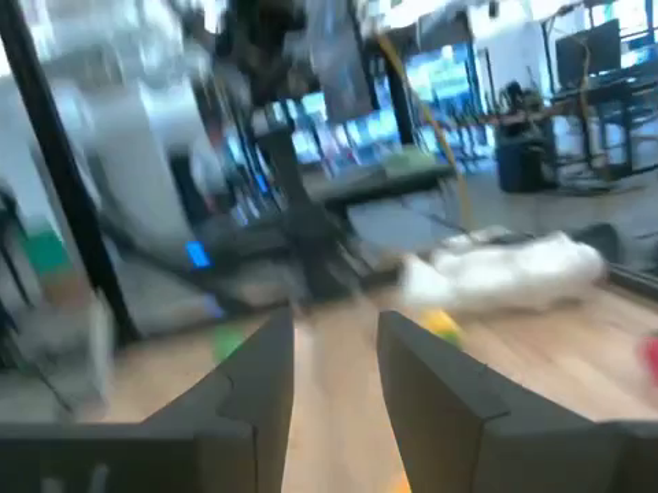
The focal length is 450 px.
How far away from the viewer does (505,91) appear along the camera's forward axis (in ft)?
16.673

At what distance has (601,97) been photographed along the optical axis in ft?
14.759

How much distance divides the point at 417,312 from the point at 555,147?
489.5 cm

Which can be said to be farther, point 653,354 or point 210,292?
point 210,292

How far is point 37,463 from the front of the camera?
33mm

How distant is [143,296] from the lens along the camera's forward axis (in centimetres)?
76.6

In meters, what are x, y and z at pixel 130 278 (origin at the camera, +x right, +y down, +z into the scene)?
(-0.347, 0.056, 0.754)

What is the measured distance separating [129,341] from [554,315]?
0.663 metres

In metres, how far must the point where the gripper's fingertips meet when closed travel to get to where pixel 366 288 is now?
0.678

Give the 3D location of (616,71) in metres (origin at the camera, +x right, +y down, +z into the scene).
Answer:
(2.774, -1.693, 4.457)

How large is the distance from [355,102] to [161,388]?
32.46 inches

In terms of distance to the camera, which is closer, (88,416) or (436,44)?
(88,416)

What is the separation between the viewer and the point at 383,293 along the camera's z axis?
75.3 cm

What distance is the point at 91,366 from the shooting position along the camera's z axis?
28.31 inches

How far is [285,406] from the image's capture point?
3.22 inches

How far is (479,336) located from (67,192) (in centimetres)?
65.0

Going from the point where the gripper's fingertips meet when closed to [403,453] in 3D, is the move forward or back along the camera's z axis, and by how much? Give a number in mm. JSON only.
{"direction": "back", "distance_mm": 21}

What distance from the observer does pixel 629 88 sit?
448.0 cm

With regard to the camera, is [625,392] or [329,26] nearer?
[625,392]

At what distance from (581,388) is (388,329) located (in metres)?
0.399

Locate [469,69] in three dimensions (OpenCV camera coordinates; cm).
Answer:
(162.9, -207.2, 527.9)

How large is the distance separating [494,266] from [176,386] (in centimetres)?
47.7

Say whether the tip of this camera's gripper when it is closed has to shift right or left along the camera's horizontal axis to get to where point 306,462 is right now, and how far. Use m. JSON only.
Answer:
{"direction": "left", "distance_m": 0.024}

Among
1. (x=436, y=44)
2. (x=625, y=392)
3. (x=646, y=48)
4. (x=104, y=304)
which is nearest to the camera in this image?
(x=625, y=392)

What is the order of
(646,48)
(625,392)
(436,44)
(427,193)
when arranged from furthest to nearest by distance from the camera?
(436,44)
(646,48)
(427,193)
(625,392)

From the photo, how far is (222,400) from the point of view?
6.2 centimetres

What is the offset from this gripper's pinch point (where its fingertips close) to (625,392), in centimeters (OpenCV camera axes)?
(25.1, 10.7, 28.6)
